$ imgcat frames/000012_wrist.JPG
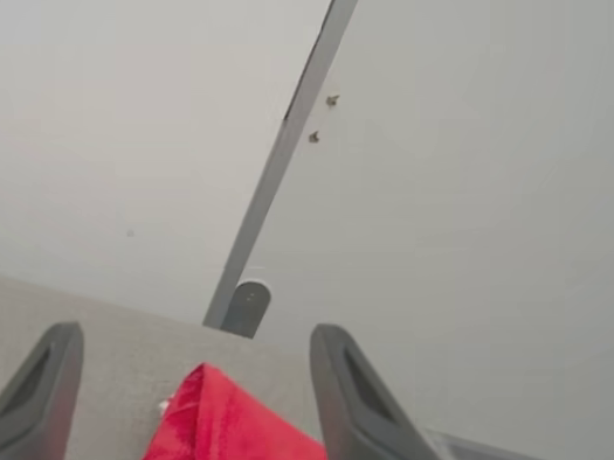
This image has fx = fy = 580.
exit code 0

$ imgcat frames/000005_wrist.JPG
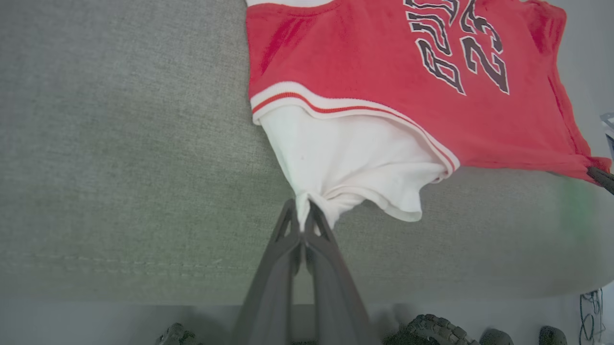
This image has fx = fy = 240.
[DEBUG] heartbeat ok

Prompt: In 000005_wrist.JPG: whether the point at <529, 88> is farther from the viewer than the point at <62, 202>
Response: yes

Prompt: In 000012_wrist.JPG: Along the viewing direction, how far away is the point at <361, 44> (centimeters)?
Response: 57 cm

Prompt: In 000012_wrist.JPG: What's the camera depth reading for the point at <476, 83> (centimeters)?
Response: 62 cm

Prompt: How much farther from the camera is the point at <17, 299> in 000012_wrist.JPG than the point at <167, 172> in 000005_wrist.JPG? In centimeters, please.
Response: 21 cm

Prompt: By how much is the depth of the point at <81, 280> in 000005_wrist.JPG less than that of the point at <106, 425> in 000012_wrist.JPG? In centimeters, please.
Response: 17 cm

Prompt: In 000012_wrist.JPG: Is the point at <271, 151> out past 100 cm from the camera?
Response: no

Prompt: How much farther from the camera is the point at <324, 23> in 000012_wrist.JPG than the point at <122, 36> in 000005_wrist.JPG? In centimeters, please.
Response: 37 cm

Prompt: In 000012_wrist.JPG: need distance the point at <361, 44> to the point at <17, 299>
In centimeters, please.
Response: 40 cm

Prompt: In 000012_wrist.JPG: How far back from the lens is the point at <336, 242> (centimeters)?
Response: 70 cm

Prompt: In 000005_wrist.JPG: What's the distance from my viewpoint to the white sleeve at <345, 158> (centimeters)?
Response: 14 cm

